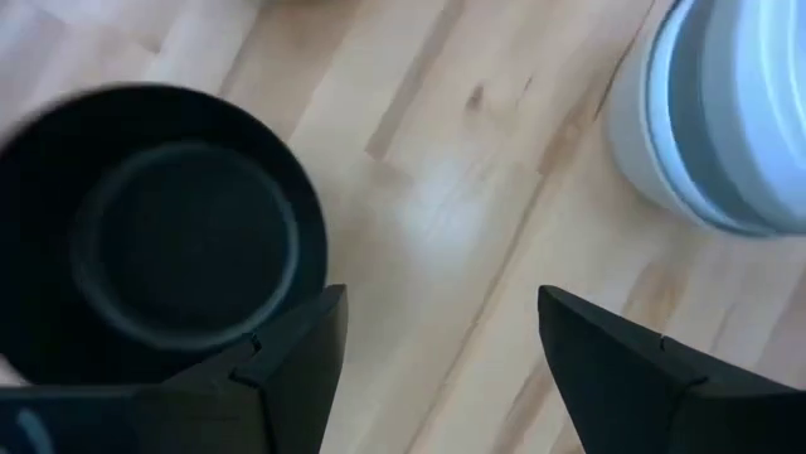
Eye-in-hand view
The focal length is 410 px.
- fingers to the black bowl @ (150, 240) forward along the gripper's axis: 5.6 inches
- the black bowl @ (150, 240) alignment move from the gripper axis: 6.8 inches left / 1.5 inches down
